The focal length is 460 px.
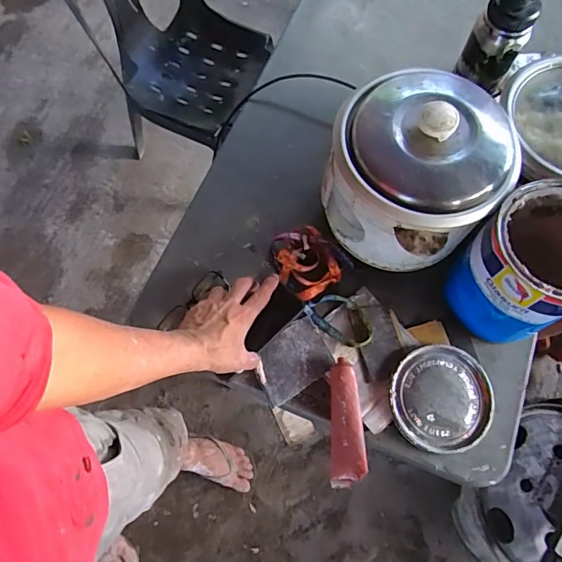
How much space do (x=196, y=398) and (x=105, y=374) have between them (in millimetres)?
976

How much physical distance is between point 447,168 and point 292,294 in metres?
0.295

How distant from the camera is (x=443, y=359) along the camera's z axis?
2.278ft

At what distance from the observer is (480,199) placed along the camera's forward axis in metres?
0.583

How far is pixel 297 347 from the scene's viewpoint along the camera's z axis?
2.295 feet

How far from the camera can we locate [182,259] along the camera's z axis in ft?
2.420

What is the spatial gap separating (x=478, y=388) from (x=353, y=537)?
2.724 ft

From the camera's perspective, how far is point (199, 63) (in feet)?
4.267

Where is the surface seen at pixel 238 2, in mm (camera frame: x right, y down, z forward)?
(-179, -1182, 1943)

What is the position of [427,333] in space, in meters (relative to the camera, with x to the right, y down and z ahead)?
(0.232, 0.083, 0.723)

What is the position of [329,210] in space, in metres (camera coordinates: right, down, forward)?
(0.075, -0.109, 0.704)

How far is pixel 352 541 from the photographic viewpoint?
128.7 centimetres

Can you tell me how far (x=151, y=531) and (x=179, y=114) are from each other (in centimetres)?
112.4

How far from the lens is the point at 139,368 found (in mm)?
456

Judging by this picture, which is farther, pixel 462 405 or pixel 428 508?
pixel 428 508

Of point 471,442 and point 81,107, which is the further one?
point 81,107

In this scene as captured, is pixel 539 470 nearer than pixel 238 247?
No

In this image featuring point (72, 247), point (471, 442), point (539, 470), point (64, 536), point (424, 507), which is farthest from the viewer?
point (72, 247)

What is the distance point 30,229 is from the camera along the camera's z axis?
1.502 m

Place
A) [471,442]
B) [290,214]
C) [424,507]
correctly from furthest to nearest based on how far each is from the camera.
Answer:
[424,507] > [290,214] > [471,442]

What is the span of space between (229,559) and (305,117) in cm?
114.2

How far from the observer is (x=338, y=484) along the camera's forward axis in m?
0.636

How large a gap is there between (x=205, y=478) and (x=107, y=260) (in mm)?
734
